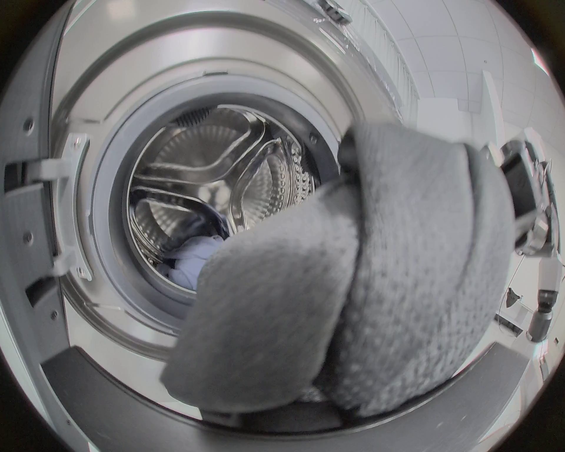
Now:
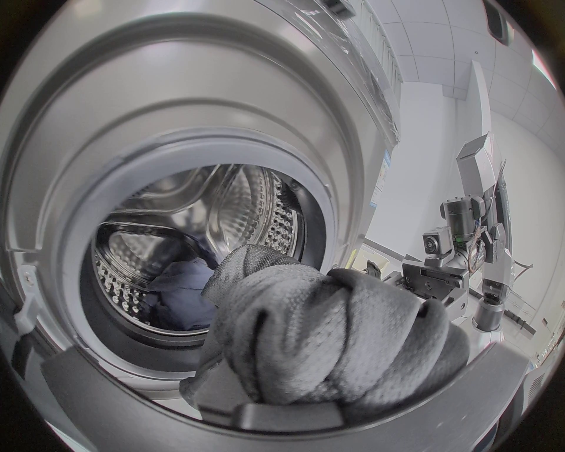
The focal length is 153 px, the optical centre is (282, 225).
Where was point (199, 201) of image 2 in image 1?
[224, 182]
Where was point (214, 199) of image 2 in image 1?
[239, 182]
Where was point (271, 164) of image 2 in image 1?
[296, 107]
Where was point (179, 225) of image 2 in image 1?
[203, 200]
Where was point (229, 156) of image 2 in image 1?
[268, 92]
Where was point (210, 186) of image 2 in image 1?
[237, 166]
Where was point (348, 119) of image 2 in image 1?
[355, 94]
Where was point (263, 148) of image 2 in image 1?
[290, 94]
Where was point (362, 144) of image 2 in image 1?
[370, 118]
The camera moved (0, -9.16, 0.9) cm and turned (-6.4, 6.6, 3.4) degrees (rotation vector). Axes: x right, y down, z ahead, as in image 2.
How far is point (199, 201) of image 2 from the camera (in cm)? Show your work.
Match in image 1: (224, 182)
Lens distortion: too large to triangulate
Depth by eye ≈ 34.5 cm
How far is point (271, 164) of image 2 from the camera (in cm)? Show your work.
Match in image 1: (296, 107)
Lens distortion: too large to triangulate
Depth by eye ≈ 11.1 cm
